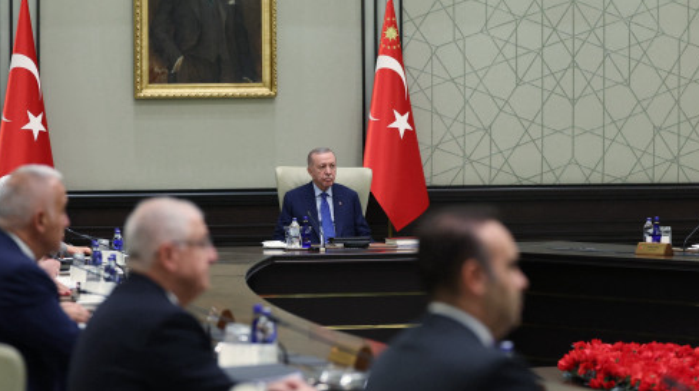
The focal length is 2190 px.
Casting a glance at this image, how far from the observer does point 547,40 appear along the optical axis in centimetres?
1663

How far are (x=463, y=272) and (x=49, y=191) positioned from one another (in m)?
2.98

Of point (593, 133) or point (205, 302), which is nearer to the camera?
point (205, 302)

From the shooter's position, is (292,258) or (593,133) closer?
(292,258)

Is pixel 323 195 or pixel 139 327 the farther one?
pixel 323 195

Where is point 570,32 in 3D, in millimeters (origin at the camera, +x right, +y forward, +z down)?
(1687, 16663, -1245)

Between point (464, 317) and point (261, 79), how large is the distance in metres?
12.3

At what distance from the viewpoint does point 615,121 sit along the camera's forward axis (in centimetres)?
1688

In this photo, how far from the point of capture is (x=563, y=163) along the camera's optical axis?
16803 mm

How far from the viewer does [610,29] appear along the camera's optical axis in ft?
55.0

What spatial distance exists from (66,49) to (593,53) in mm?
4049

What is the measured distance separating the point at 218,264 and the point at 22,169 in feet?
15.8

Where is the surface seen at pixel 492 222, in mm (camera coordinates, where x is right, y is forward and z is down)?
(250, 3836, 48)

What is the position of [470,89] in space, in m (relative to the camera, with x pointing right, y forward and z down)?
(0.91, 16.51, -0.80)

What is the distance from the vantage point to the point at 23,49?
49.1 ft

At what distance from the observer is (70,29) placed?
1561 centimetres

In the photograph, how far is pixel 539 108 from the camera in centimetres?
1671

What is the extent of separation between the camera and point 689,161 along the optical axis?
56.0 feet

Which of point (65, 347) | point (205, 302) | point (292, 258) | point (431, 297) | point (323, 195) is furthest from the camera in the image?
point (323, 195)

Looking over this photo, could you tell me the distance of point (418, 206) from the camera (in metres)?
15.7

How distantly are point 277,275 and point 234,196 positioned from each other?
3779 millimetres

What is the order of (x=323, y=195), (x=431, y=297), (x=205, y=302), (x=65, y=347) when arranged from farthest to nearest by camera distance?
(x=323, y=195), (x=205, y=302), (x=65, y=347), (x=431, y=297)

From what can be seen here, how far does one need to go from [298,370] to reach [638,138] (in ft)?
38.6
